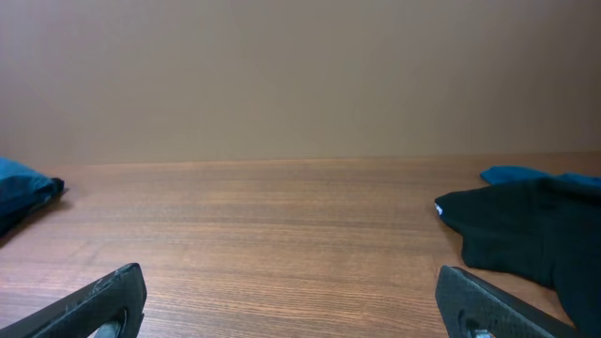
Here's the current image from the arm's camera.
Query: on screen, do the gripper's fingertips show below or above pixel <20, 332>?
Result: In the camera image, the gripper's fingertips are above pixel <20, 332>.
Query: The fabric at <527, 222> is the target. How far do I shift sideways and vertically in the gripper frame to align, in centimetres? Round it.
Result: To line the gripper up with the fabric at <527, 222> in its own frame, it should move 27 cm to the right and 14 cm down.
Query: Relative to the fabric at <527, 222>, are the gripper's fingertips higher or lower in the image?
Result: The gripper's fingertips are lower in the image.
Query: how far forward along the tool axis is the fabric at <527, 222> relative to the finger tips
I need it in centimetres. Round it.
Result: The axial distance from the jaws to the fabric at <527, 222> is 23 cm.
